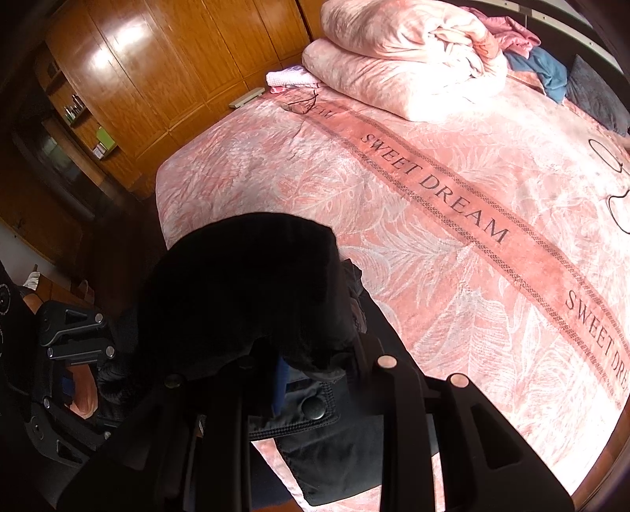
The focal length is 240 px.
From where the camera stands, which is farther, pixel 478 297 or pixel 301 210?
pixel 301 210

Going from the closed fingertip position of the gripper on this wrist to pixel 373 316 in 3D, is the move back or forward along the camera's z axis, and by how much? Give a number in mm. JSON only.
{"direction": "forward", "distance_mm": 204}

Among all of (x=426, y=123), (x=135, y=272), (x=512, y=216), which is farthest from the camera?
(x=135, y=272)

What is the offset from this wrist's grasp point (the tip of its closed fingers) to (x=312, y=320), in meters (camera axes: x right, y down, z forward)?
(-0.003, -0.013, -0.041)

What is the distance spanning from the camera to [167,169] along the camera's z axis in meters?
0.835

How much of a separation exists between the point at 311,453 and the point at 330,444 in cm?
2.7

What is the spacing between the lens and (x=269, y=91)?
0.974m

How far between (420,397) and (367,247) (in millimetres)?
357

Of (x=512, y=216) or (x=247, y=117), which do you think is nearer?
(x=512, y=216)

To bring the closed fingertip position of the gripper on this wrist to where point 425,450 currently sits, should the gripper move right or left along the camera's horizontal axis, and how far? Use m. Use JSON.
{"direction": "right", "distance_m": 0.026}

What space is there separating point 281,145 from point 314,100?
0.948 ft

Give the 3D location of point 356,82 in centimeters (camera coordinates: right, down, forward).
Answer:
(12.4, -54.4, 59.8)

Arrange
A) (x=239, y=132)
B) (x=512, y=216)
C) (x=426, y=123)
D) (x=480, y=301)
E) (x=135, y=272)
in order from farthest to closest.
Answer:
1. (x=135, y=272)
2. (x=239, y=132)
3. (x=426, y=123)
4. (x=512, y=216)
5. (x=480, y=301)

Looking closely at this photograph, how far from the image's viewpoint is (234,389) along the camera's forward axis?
65mm

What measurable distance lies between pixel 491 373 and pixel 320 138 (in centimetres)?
64.8

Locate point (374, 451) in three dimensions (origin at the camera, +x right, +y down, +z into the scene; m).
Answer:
(0.070, 0.232, 0.216)

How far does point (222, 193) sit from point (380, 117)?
1.613 ft

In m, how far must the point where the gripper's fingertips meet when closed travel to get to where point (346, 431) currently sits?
0.202

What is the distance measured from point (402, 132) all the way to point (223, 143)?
0.611 metres

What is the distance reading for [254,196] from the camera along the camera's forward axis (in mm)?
553

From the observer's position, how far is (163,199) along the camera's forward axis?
710 millimetres

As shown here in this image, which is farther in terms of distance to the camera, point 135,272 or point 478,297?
point 135,272

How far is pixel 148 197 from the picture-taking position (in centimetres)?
183.5

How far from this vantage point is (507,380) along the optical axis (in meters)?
0.234

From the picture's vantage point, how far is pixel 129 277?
4.618 ft

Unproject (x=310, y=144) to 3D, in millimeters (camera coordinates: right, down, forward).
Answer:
(-14, -304, 599)

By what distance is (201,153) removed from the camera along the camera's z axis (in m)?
0.786
